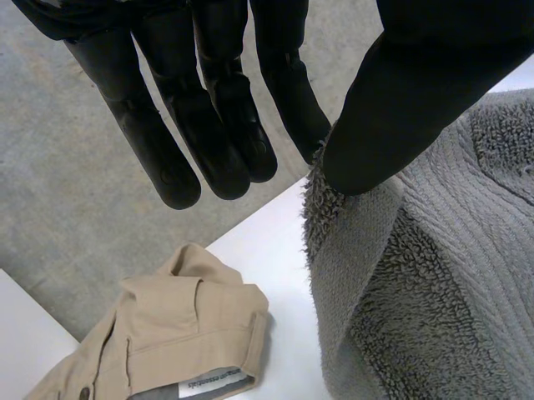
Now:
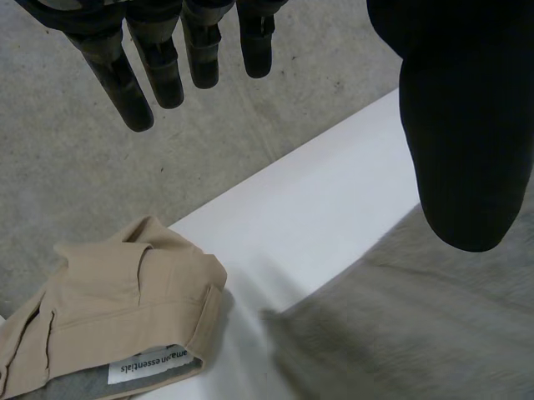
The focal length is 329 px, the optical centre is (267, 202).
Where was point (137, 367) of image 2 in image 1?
[201, 383]
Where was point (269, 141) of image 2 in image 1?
[294, 160]
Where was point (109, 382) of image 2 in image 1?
[180, 396]
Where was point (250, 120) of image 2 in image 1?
[275, 143]
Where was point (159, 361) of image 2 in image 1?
[218, 378]
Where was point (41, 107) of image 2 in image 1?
[91, 150]
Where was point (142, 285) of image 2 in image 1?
[199, 315]
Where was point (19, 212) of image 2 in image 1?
[79, 244]
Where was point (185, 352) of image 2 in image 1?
[239, 370]
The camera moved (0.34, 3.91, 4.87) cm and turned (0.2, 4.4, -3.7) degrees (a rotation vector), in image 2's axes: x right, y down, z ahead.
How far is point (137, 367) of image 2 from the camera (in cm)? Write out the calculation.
In image 1: (201, 383)
Lens distortion: small
Without the rotation = (201, 383) rotated by (-0.2, -4.4, 3.7) degrees = (162, 383)
Parallax in x = 162 - 137 = 25 px
Pixels from centre = 162 - 267 = -105 px
Depth = (focal length * move right - pixels from centre * move ahead) / parallax = (329 * 0.34 - (-105) * 4.87) / 25 = (111.86 - (-511.35)) / 25 = 623.21 / 25 = 24.9 cm
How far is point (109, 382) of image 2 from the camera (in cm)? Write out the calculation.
In image 1: (180, 396)
Lens distortion: small
Without the rotation = (180, 396) rotated by (-0.2, -4.4, 3.7) degrees = (139, 395)
Parallax in x = 139 - 109 = 30 px
Pixels from centre = 139 - 267 = -128 px
Depth = (focal length * move right - pixels from centre * move ahead) / parallax = (329 * 0.34 - (-128) * 4.87) / 30 = (111.86 - (-623.36)) / 30 = 735.22 / 30 = 24.5 cm
